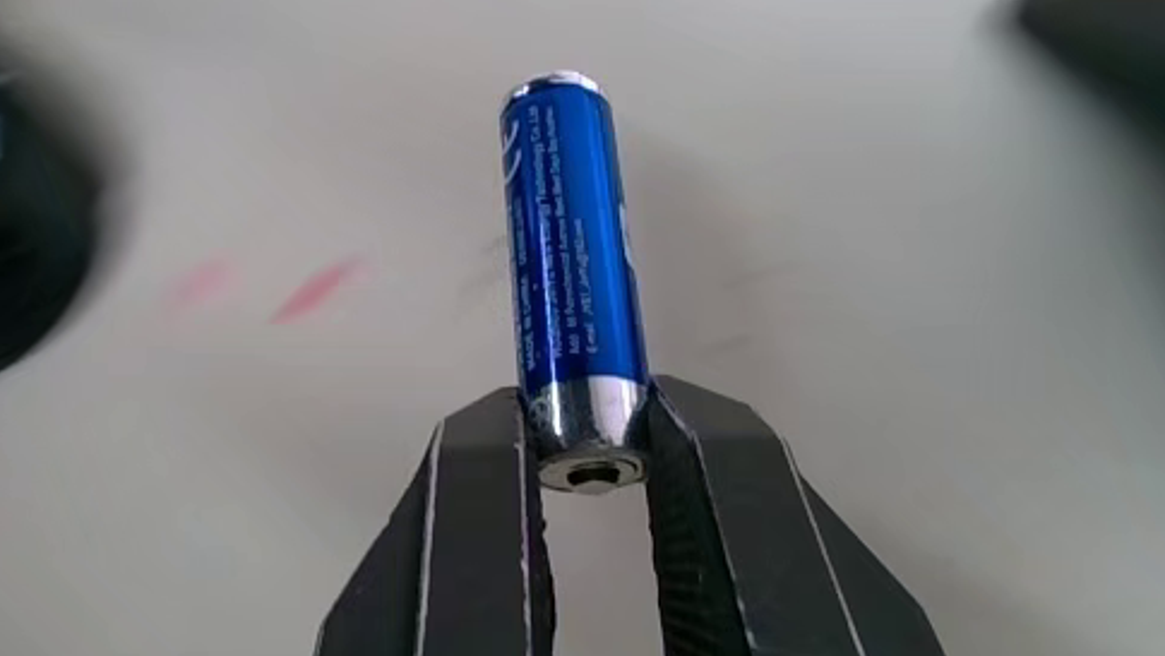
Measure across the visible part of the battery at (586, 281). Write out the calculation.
Real size: about 1.3 cm
Edges: (513, 288), (632, 277)
Size in the image = sqrt((632 - 513)^2 + (288 - 277)^2) = 120 px
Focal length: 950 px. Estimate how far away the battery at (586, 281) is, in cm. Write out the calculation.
Distance = focal length * real size / size in the image = 950 * 1.3 / 120 = 10.3 cm
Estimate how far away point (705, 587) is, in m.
0.069
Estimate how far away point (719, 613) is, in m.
0.065
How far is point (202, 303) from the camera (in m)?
0.151
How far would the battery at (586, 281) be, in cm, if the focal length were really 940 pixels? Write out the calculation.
Distance = focal length * real size / size in the image = 940 * 1.3 / 120 = 10.2 cm
